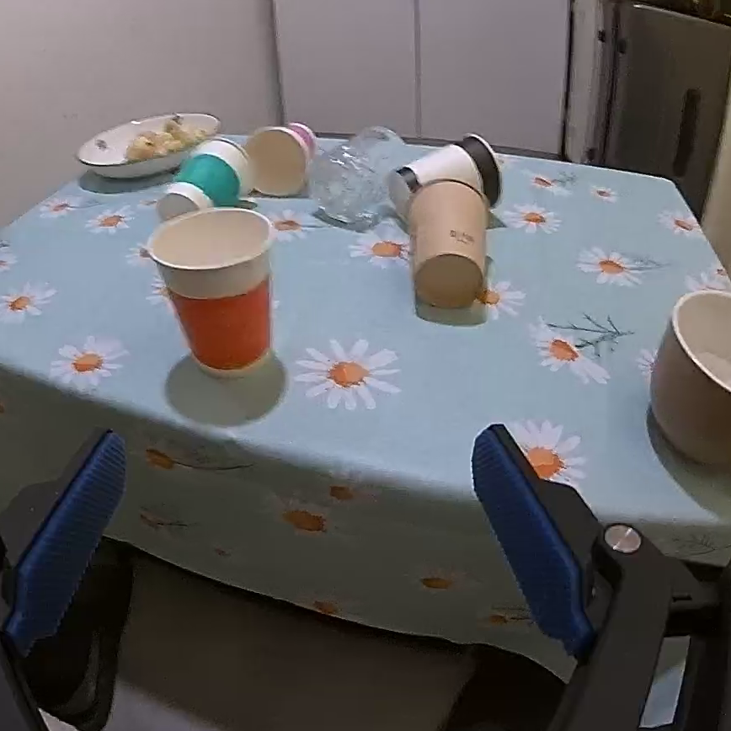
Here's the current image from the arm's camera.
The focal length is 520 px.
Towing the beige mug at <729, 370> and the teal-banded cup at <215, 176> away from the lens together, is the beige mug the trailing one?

Yes

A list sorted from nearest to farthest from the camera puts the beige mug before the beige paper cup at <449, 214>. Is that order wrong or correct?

Correct

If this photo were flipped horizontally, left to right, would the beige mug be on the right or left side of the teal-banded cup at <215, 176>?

Left

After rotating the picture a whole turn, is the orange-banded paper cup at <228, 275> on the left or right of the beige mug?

Left

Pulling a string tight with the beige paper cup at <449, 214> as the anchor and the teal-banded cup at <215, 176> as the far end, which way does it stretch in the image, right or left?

Left

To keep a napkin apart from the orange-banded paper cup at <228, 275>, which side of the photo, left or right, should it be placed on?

Right

